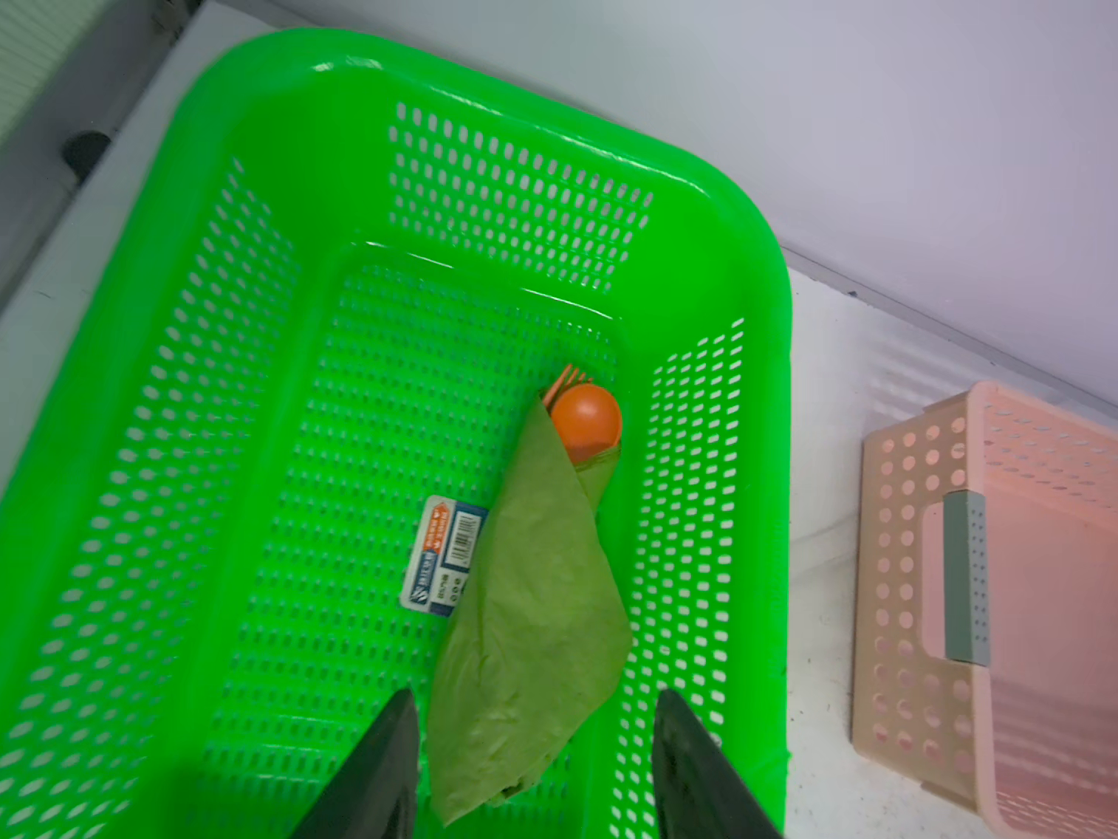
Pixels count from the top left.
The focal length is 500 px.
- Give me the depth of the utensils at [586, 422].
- 27.2 centimetres
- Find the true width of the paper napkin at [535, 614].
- 8.7 centimetres
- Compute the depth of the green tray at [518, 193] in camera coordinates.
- 25.2 centimetres
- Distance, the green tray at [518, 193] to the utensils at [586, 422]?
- 11.5 centimetres
